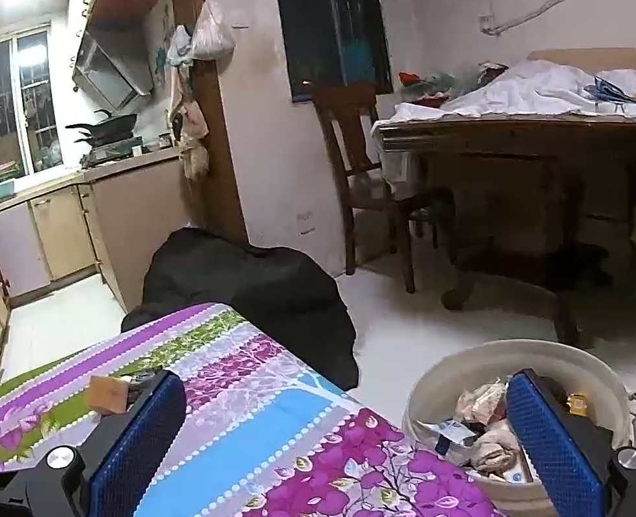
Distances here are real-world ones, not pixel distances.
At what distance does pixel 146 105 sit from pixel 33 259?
152.6cm

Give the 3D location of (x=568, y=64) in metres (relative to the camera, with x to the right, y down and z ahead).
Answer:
(1.184, -0.941, 1.478)

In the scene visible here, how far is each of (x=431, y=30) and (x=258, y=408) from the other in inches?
93.52

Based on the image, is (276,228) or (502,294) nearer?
(502,294)

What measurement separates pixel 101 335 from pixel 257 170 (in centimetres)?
118.1

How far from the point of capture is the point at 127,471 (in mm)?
77

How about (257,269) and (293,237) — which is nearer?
(257,269)

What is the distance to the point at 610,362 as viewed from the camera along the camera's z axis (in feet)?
3.18

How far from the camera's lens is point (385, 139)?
1121 mm

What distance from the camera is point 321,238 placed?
77.45 inches

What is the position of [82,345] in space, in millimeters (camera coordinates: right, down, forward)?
(-1221, 444, 1783)

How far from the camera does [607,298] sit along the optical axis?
129.6 centimetres

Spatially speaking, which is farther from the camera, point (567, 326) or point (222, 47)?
point (222, 47)

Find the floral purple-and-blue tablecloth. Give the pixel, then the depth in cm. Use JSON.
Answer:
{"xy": [282, 473], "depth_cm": 30.9}

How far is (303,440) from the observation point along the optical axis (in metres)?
0.34

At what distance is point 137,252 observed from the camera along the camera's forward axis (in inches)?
67.00

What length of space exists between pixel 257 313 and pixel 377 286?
28.72 inches

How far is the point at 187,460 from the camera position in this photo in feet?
1.10
